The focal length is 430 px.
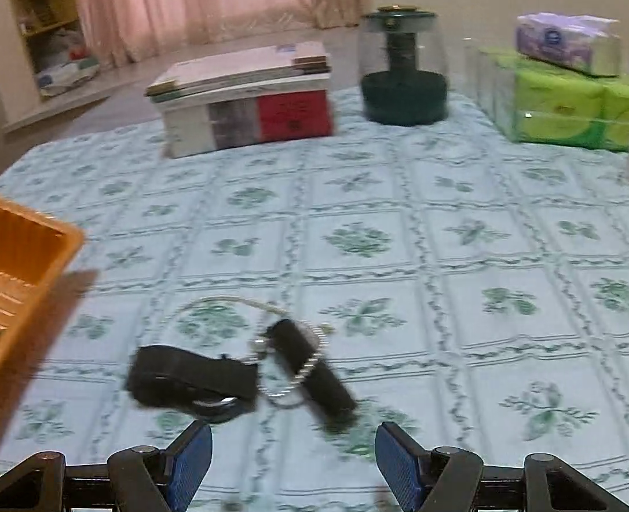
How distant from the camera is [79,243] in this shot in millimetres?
318

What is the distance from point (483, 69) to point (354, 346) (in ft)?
1.700

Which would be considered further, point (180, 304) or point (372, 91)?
point (372, 91)

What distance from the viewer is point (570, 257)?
295 mm

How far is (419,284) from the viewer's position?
29.1cm

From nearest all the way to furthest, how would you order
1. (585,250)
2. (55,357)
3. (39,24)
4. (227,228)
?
(55,357) → (585,250) → (227,228) → (39,24)

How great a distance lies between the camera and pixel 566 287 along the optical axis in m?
0.268

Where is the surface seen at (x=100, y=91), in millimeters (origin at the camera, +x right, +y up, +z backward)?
(-763, 631, -1371)

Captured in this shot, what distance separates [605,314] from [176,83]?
527 mm

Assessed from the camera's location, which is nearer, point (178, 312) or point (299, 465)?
point (299, 465)

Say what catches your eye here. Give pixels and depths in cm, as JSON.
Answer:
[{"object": "black watch", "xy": [191, 381], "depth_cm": 22.0}]

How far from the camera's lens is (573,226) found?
0.327 m

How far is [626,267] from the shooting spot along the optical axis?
280 mm

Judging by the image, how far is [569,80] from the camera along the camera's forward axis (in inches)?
17.42

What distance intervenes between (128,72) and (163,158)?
1.404m

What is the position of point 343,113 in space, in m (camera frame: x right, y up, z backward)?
(0.044, 0.211, -0.616)

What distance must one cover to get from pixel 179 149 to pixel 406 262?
15.08 inches

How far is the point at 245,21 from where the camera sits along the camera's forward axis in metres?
1.877
